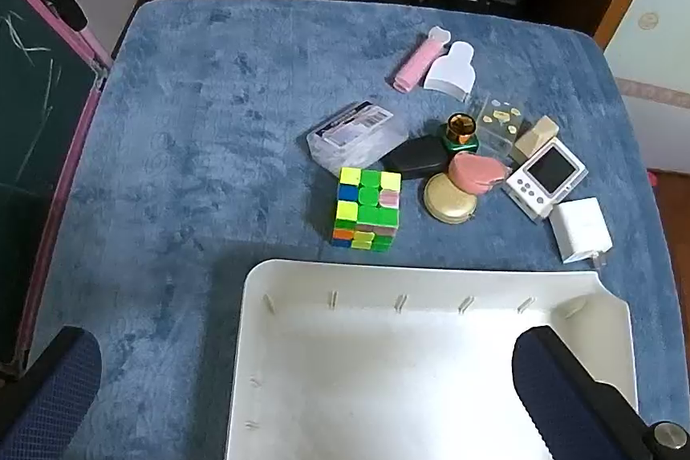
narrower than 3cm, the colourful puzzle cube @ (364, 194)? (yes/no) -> No.
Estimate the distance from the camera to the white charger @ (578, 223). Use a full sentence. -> Looking through the camera, the white charger @ (578, 223) is about 42cm away.
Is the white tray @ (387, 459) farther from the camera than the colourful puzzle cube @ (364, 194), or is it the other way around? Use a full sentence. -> When the white tray @ (387, 459) and the colourful puzzle cube @ (364, 194) are compared by camera distance, the farther is the colourful puzzle cube.
